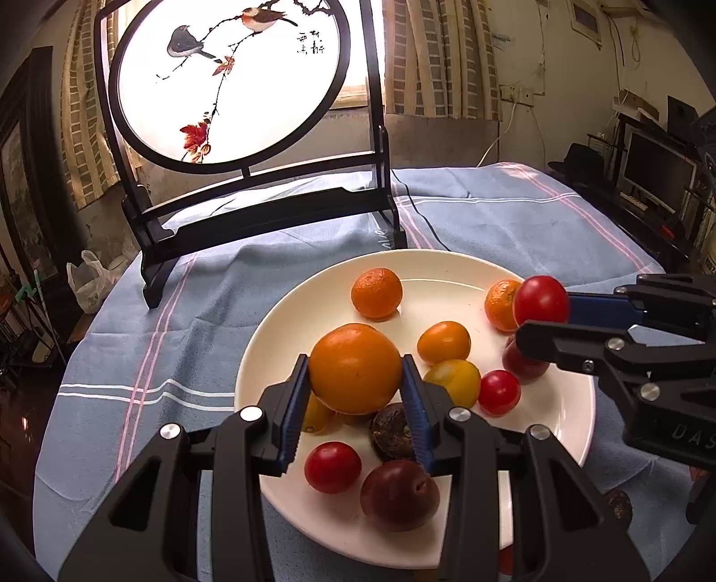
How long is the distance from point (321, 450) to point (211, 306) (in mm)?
201

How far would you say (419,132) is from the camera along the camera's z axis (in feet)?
2.934

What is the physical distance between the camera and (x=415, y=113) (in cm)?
73.1

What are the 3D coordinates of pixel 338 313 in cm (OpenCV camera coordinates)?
(-1.4, 1.6, 24.1)

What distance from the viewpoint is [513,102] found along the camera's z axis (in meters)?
0.789

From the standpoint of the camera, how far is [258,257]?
1.109 feet

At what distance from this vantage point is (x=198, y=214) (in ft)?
1.555

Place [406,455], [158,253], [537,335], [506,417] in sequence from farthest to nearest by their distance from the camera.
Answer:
[158,253] → [506,417] → [406,455] → [537,335]

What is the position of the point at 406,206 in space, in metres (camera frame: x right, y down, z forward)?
(0.084, -0.142, 0.422)

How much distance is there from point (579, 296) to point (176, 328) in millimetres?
345

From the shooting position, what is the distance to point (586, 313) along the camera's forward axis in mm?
100

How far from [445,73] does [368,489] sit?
0.995m

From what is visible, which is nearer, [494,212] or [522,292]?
[522,292]

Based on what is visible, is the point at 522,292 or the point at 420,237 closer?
the point at 522,292

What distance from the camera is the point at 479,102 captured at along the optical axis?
68.8 cm

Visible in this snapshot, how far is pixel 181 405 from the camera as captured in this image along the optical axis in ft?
0.590

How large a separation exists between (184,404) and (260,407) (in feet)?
0.527
